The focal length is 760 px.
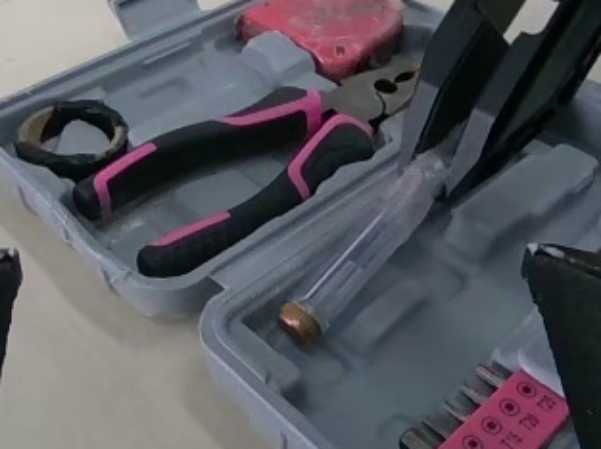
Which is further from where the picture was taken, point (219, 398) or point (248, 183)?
point (248, 183)

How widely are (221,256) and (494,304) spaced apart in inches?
3.06

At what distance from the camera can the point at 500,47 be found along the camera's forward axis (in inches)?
9.33

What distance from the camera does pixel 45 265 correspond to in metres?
0.229

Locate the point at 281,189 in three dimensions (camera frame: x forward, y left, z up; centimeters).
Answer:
(24.3, 0.7, 1.1)

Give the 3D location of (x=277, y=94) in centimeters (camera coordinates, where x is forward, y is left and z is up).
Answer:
(27.6, 0.9, 4.7)

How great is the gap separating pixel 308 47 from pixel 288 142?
5.8 centimetres

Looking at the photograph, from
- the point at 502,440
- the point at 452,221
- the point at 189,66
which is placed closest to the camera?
the point at 502,440

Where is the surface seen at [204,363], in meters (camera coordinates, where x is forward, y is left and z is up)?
(0.207, 0.027, -0.038)

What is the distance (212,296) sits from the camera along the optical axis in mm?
218

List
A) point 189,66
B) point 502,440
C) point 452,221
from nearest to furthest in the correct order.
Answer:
point 502,440
point 452,221
point 189,66

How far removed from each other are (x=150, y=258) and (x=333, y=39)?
13.9 cm

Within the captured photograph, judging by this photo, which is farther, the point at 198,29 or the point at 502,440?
the point at 198,29

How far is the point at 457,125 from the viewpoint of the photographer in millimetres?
244

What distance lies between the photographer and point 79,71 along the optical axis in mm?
288

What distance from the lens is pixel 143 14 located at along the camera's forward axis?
32.4 cm

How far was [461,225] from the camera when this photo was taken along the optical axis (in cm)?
23.1

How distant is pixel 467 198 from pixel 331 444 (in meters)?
0.098

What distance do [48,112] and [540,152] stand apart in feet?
0.575

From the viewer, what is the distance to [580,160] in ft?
0.837

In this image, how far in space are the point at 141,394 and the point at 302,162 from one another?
0.096 m

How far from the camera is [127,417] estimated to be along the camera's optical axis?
7.59 inches

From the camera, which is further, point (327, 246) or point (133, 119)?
point (133, 119)
